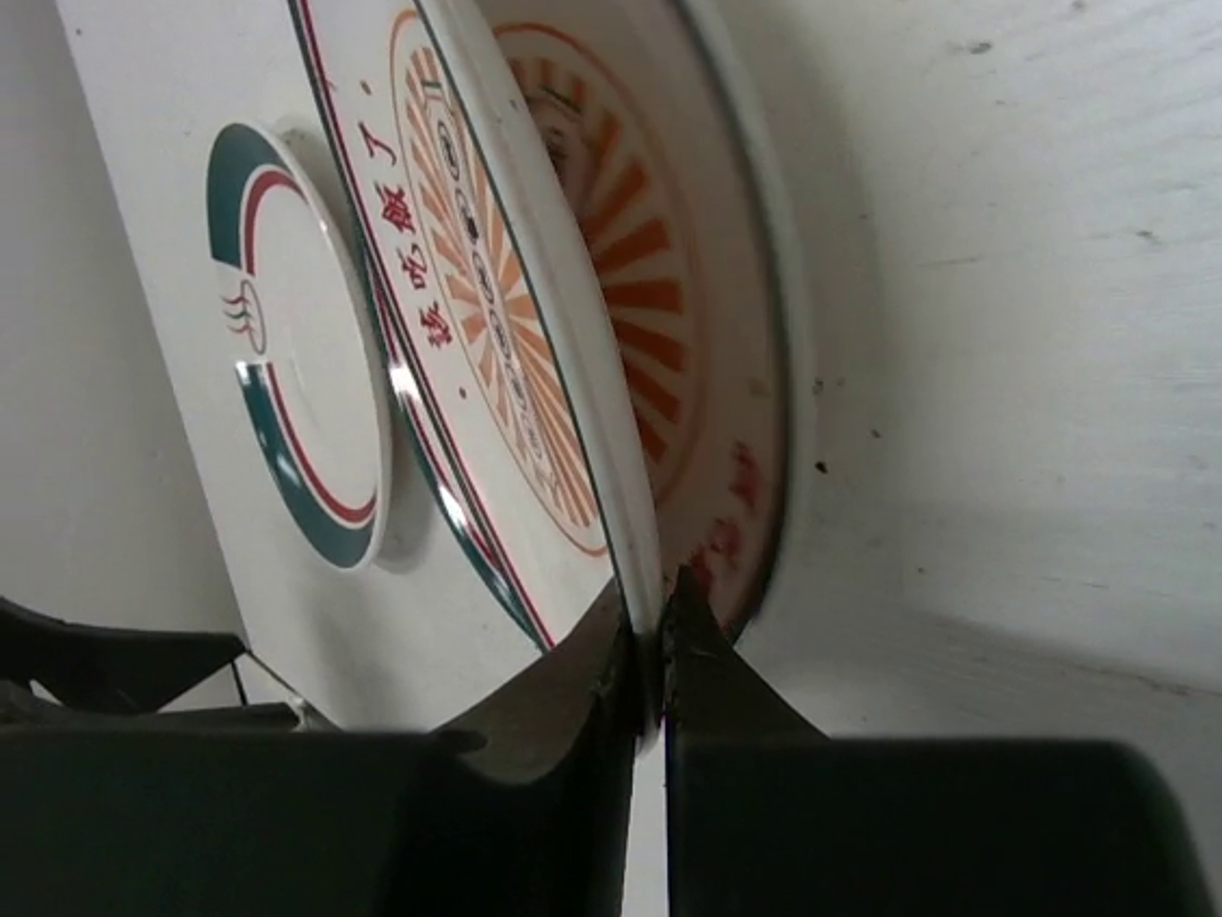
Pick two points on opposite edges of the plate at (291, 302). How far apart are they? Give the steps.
Actual size ≈ 17.4 cm
Opposite edges: (254, 123), (343, 568)
Size in the image = √((343 - 254)² + (568 - 123)²) = 454 px
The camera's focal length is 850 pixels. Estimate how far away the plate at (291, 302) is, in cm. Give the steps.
Depth = focal length · actual size / size in the image = 850 · 17.4 / 454 = 32.6 cm
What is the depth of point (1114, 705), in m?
0.124
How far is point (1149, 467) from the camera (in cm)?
11.1
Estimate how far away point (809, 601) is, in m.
0.169
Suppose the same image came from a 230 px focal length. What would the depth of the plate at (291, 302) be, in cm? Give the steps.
Depth = focal length · actual size / size in the image = 230 · 17.4 / 454 = 8.8 cm
